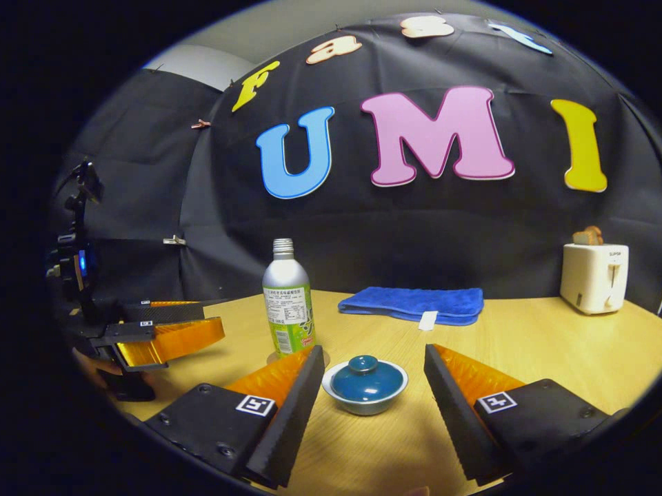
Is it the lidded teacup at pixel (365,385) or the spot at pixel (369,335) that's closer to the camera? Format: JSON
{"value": "lidded teacup at pixel (365,385)"}

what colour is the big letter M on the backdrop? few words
pink with a darker edge

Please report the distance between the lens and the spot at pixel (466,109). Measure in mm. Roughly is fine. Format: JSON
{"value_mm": 383}

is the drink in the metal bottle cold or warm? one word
Unknown

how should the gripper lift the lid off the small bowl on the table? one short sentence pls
Pinch the knob on top gently and lift straight up.

